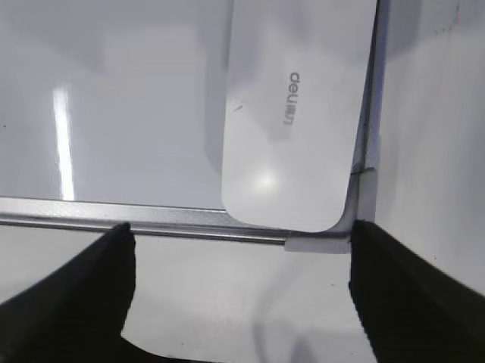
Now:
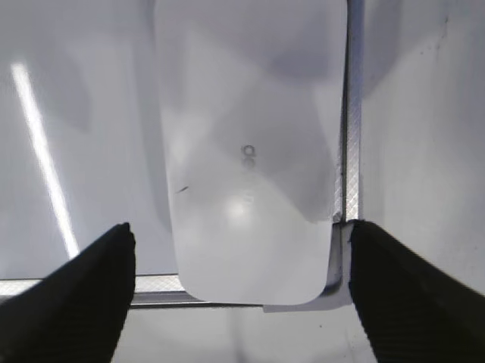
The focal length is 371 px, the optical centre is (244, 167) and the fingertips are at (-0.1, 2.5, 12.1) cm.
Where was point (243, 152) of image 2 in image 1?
[290, 78]
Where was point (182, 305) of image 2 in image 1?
[217, 237]
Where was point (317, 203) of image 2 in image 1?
[343, 141]
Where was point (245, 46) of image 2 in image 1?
out of view
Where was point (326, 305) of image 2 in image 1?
[339, 248]
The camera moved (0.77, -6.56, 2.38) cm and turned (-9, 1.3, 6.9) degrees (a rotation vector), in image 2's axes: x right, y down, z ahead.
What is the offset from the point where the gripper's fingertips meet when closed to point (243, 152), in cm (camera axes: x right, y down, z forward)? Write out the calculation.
Match in image 1: (290, 78)
Lens distortion: small
With the camera's turn undone = (290, 78) rotated by (9, -1.3, -6.9) degrees = (268, 9)
Disparity in y = 9 − 152 = -143 px
Pixels from centre = 9 − 167 = -158 px
Depth = (focal length × move down − pixels from centre × move ahead) / disparity = (371 × (-6.56) − (-158) × 2.38) / (-143) = (-2433.76 − (-376.04)) / (-143) = -2057.72 / (-143) = 14.4 cm
Right of the camera = (x − centre x) × depth / focal length = (243 − 244) × 14.4 / 371 = 0.0 cm
Down from the camera = (y − centre y) × depth / focal length = (152 − 167) × 14.4 / 371 = -0.6 cm
From the fingertips = (right, down, depth) − fingertips = (0.0, -0.6, 14.4) − (-0.1, 2.5, 12.1) = (0.1, -3.1, 2.3) cm
Between the fingers? no
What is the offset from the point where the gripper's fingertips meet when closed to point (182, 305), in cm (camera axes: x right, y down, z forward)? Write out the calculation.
Match in image 1: (217, 237)
Lens distortion: small
With the camera's turn undone = (217, 237) rotated by (9, -1.3, -6.9) degrees = (214, 181)
Disparity in y = 181 − 305 = -124 px
Pixels from centre = 181 − 167 = 14 px
Depth = (focal length × move down − pixels from centre × move ahead) / disparity = (371 × (-6.56) − 14 × 2.38) / (-124) = (-2433.76 − 33.32) / (-124) = -2467.08 / (-124) = 19.9 cm
Right of the camera = (x − centre x) × depth / focal length = (182 − 244) × 19.9 / 371 = -3.3 cm
Down from the camera = (y − centre y) × depth / focal length = (305 − 167) × 19.9 / 371 = 7.4 cm
From the fingertips = (right, down, depth) − fingertips = (-3.3, 7.4, 19.9) − (-0.1, 2.5, 12.1) = (-3.2, 4.9, 7.8) cm
Between the fingers? no
